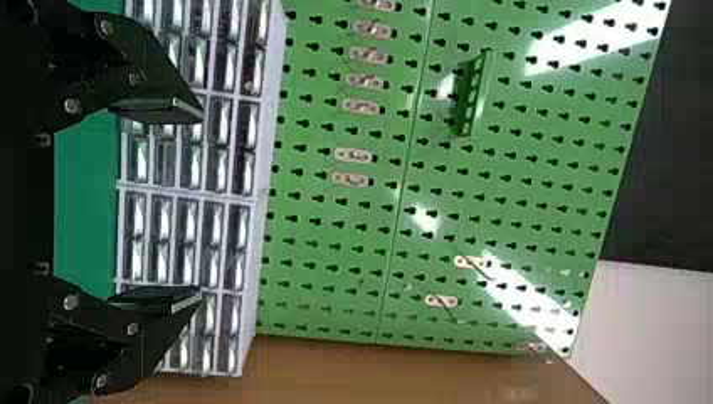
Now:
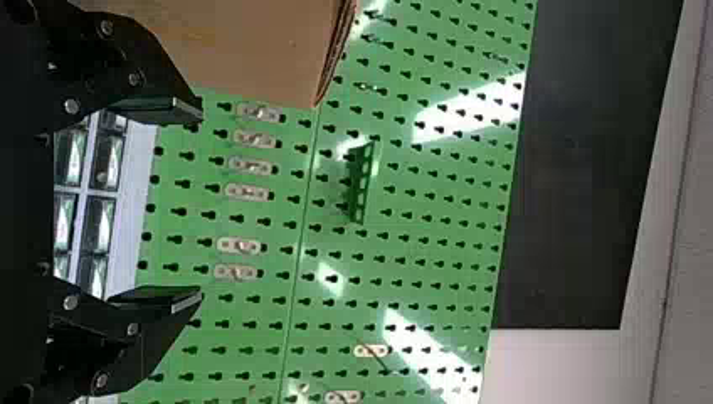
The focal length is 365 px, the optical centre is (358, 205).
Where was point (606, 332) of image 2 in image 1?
out of view
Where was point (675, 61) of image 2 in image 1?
out of view
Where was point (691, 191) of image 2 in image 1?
out of view
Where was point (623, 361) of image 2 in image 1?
out of view
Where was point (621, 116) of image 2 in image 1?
out of view
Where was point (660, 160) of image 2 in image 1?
out of view
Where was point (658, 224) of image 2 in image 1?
out of view
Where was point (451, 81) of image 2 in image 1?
out of view
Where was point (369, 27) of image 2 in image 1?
out of view
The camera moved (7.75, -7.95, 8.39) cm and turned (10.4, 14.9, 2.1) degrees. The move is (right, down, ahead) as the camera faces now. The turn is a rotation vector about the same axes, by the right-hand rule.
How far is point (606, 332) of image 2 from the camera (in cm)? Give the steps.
Match in image 1: out of view, so can't triangulate
Depth by eye ≈ 127.0 cm
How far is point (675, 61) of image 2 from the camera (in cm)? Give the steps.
Match in image 1: out of view, so can't triangulate
Depth by eye ≈ 132.8 cm
